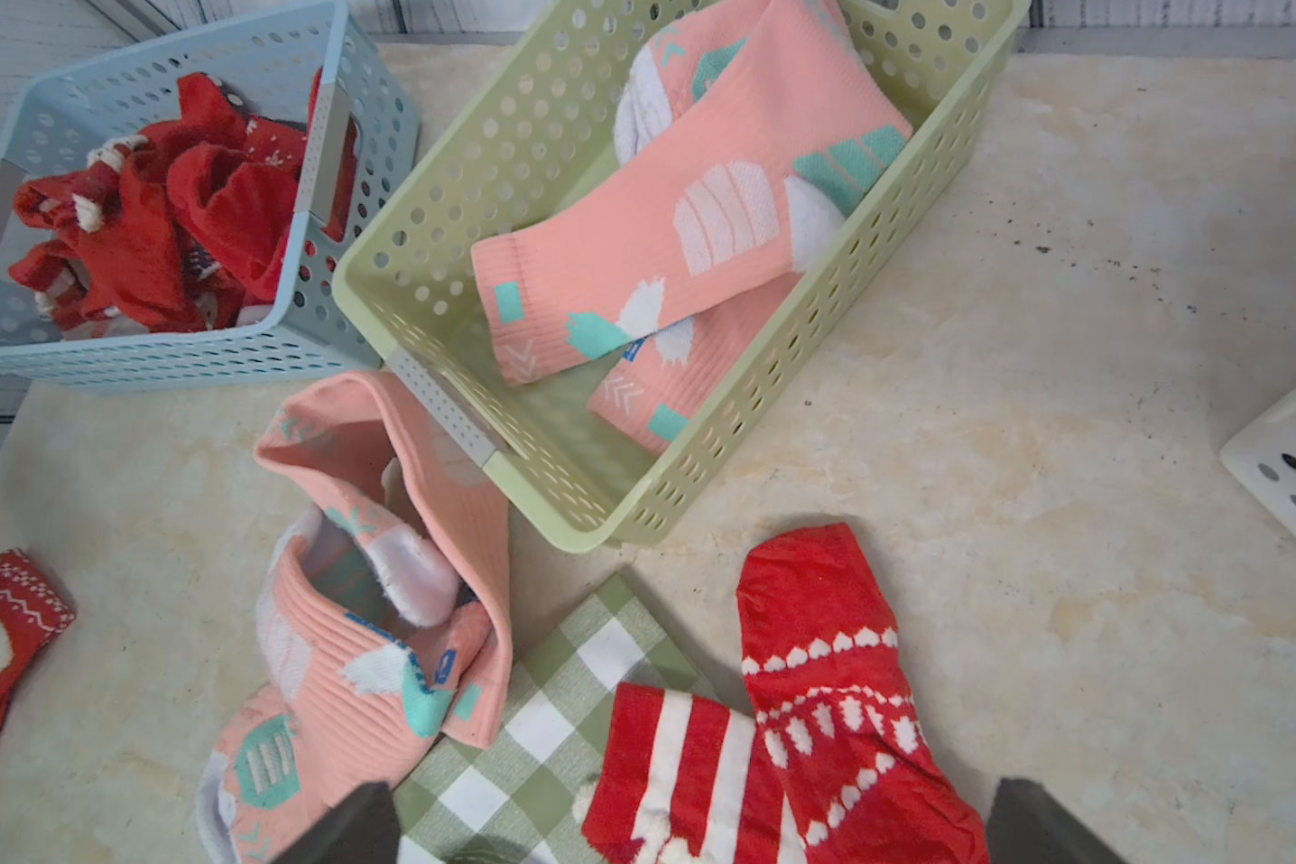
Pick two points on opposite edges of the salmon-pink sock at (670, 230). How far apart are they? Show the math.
Actual size ≈ 23.3 cm
Edge pixels: (505, 375), (861, 64)
Size in the image = √((861 − 505)² + (375 − 64)²) = 473 px
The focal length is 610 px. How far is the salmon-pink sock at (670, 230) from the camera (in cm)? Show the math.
Depth = focal length × actual size / size in the image = 610 × 23.3 / 473 = 30.0 cm
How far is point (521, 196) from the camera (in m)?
0.357
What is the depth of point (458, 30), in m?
0.475
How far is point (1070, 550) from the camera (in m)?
0.269
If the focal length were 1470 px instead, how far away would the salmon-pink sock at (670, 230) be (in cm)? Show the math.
Depth = focal length × actual size / size in the image = 1470 × 23.3 / 473 = 72.4 cm
